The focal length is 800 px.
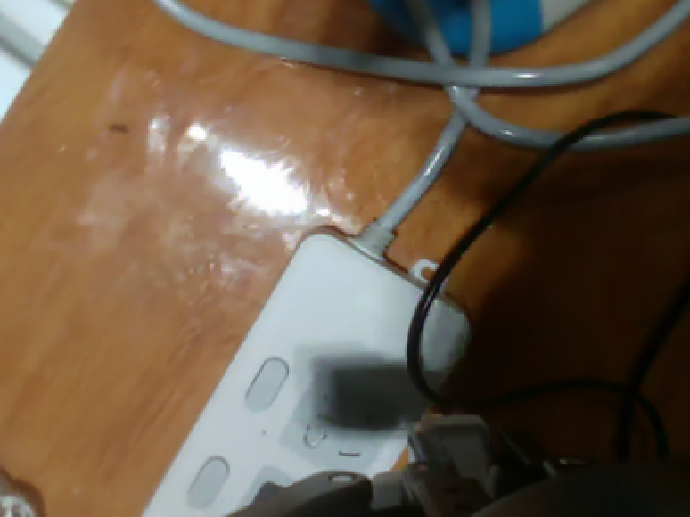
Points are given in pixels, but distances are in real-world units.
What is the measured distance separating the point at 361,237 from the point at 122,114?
10.4 cm

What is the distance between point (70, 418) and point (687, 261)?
0.25 metres

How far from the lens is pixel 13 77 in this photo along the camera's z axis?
0.31m

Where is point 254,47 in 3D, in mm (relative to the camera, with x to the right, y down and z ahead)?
(-34, -79, 303)

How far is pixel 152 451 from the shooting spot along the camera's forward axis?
32.0cm

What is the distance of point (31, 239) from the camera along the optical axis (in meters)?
0.31

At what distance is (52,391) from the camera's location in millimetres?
318

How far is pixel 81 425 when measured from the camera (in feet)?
1.05

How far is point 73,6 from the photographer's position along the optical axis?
12.09 inches

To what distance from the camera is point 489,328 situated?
0.32 meters

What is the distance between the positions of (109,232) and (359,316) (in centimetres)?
10.6

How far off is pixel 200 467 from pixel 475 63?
174 mm

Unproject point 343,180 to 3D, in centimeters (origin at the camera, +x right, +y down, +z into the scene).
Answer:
(-0.1, -3.0, 31.1)

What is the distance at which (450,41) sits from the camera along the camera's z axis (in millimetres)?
285

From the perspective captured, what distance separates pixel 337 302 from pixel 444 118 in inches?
3.29

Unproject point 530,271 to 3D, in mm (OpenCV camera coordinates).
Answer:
(72, 5, 313)

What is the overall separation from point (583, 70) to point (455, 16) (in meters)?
0.05

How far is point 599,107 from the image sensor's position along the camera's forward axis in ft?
1.01
